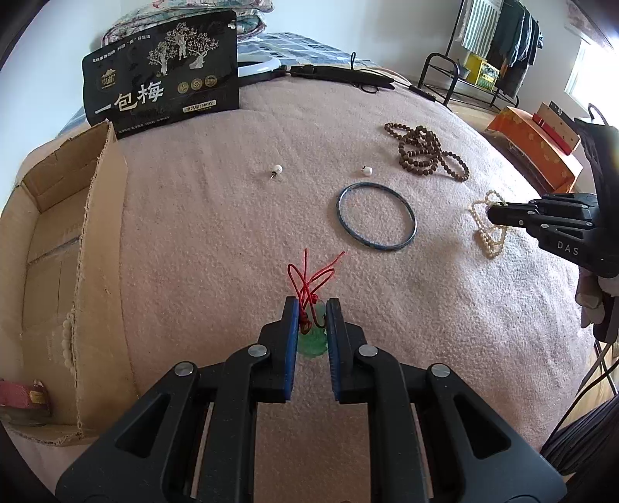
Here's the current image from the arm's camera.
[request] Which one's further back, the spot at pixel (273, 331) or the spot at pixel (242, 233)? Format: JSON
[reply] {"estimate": "spot at pixel (242, 233)"}
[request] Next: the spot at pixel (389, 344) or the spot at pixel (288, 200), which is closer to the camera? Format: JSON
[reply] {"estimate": "spot at pixel (389, 344)"}
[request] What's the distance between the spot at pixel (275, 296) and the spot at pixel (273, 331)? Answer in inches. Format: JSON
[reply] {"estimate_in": 2.3}
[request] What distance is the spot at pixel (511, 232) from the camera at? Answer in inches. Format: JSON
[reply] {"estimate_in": 8.2}
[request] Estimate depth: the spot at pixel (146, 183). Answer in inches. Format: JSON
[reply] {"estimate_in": 7.5}
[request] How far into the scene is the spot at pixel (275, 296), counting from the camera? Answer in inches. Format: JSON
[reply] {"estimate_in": 5.7}
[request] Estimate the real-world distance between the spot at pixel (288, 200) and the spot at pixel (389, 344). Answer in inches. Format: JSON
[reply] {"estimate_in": 5.2}
